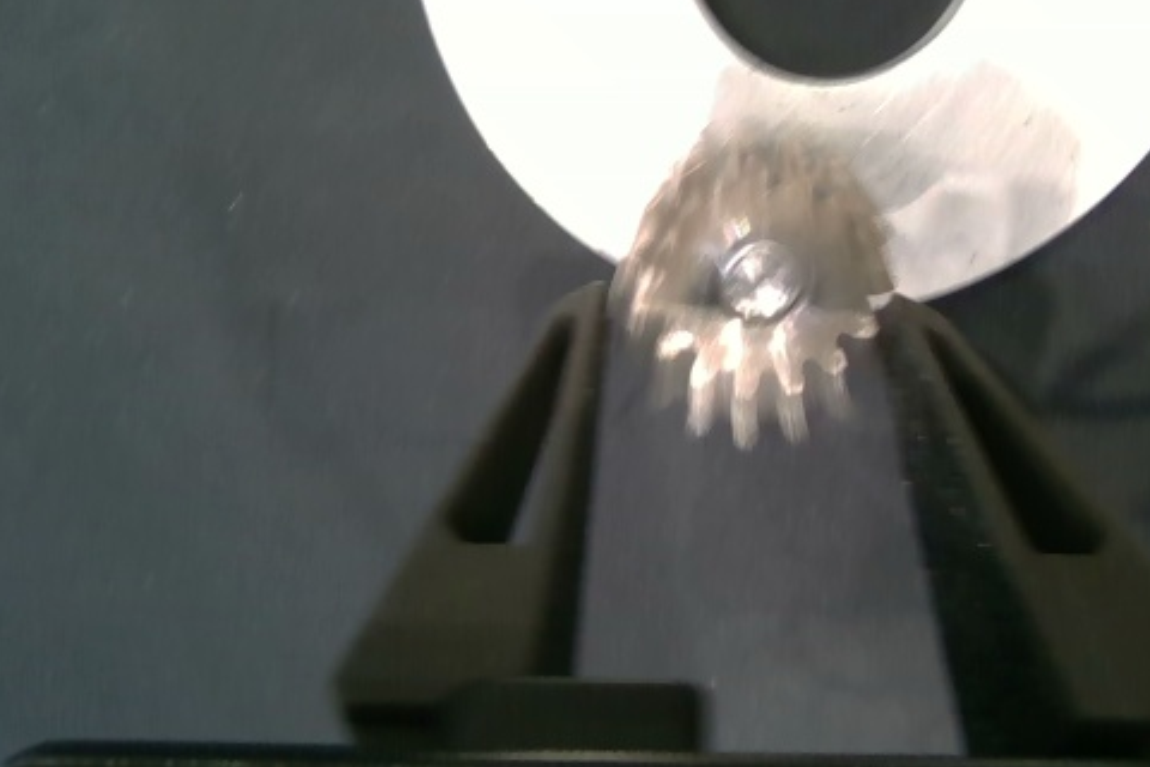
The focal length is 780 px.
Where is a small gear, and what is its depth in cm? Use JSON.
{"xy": [755, 276], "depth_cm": 12.3}
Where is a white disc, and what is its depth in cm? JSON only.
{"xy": [1000, 128], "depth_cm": 14.3}
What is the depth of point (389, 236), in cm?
15.9
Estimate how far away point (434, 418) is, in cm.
17.6
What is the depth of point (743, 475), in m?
0.18
